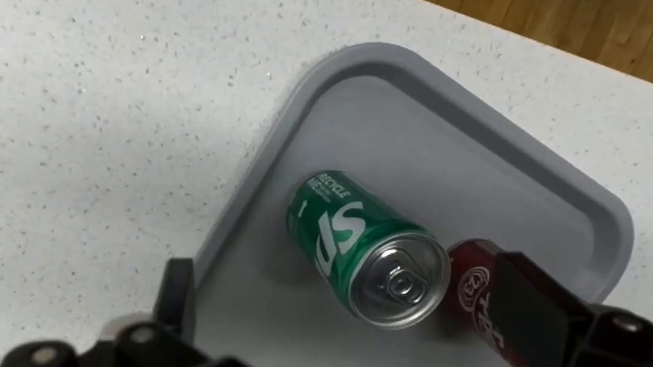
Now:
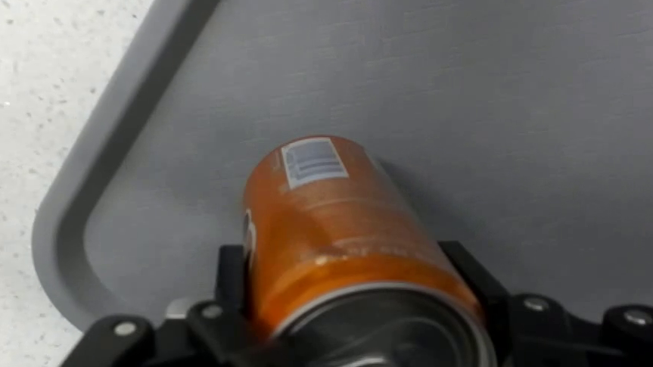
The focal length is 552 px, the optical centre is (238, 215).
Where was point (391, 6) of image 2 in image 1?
[260, 333]
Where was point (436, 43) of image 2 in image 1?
[287, 345]
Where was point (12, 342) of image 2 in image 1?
out of view
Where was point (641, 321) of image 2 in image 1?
on the gripper
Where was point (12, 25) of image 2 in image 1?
out of view
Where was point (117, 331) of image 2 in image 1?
on the gripper
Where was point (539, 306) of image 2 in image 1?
on the gripper
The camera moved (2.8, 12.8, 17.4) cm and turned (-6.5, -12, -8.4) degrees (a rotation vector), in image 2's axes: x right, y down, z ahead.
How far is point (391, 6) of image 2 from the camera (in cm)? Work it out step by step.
In image 1: (260, 333)
Lens distortion: small
Corrected for the turn = (260, 333) rotated by (6.5, 12, 8.4) degrees = (363, 282)
Parallax in y = 282 - 6 = 276 px
Pixels from centre = 282 - 215 = 67 px
Depth = (focal length * move down - pixels from centre * move ahead) / parallax = (552 * 12.8 - 67 * 17.4) / 276 = (7065.6 - 1165.8) / 276 = 5899.8 / 276 = 21.4 cm
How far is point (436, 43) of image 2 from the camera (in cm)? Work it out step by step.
In image 1: (287, 345)
Lens distortion: small
Corrected for the turn = (287, 345) rotated by (6.5, 12, 8.4) degrees = (389, 298)
Parallax in y = 298 - 43 = 255 px
Pixels from centre = 298 - 215 = 83 px
Depth = (focal length * move down - pixels from centre * move ahead) / parallax = (552 * 12.8 - 83 * 17.4) / 255 = (7065.6 - 1444.2) / 255 = 5621.4 / 255 = 22.0 cm
